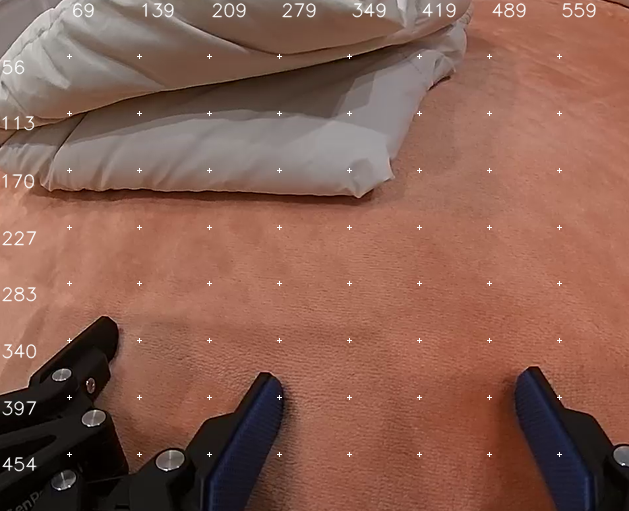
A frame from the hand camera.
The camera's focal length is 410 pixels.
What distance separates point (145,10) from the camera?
The camera is 0.105 m from point (145,10).
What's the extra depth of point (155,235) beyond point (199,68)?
The gap is 0.044 m.
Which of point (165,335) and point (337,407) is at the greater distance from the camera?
It's point (165,335).
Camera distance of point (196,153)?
It's 0.161 m away.
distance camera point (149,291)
Point (149,291) sits about 0.149 m away.
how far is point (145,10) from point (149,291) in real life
It comes to 0.100 m.
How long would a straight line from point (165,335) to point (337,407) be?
Estimated: 0.066 m.
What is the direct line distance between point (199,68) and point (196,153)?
Best guess: 0.042 m.
